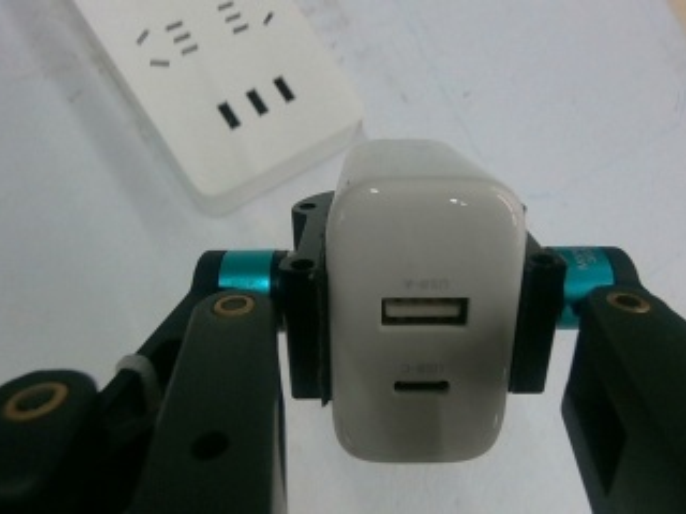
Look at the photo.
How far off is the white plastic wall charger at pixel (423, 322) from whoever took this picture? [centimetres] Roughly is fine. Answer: 8cm.
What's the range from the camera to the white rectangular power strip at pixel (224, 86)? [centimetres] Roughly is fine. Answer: 21cm.
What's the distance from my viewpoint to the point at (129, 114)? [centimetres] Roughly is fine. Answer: 22cm.
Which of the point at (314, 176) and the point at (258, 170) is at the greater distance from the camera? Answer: The point at (314, 176).
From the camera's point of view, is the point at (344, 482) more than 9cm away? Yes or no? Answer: Yes.
